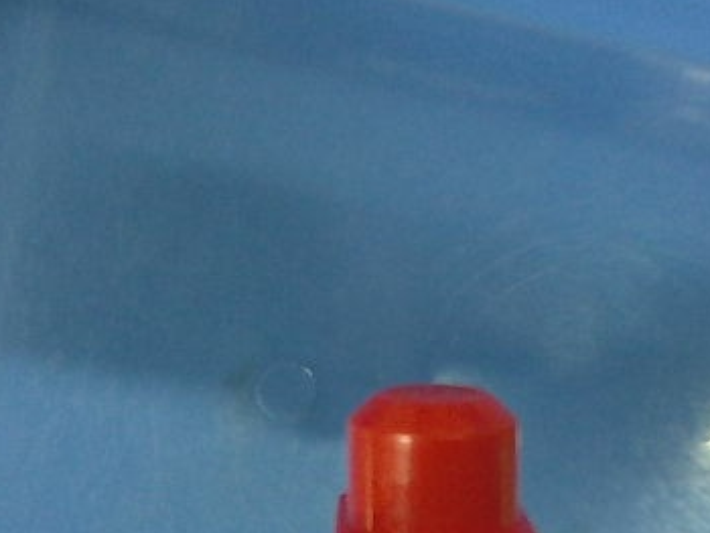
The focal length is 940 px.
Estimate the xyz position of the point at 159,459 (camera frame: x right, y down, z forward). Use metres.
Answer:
(-0.053, 0.052, 0.254)

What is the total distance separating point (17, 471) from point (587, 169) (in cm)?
17.3

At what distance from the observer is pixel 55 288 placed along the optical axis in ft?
0.816

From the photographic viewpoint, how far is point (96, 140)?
24.5 centimetres

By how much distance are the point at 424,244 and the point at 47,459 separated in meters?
0.116

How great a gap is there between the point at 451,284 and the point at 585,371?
4.4 cm

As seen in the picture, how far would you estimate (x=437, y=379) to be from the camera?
0.831 ft

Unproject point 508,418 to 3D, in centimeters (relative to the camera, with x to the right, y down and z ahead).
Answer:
(2.5, 2.4, 15.0)

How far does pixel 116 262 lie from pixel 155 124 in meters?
0.038

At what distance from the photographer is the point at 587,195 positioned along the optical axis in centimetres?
25.0

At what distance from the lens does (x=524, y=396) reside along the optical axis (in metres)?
0.254

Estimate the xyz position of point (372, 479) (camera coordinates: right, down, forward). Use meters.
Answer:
(0.003, 0.034, 0.148)

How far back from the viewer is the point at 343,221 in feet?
0.818

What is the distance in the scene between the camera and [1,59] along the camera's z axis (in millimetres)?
243

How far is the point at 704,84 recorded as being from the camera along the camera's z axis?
0.247 m

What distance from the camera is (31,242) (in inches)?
9.73

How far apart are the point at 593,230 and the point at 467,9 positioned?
0.220 feet

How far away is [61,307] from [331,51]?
9.8 cm
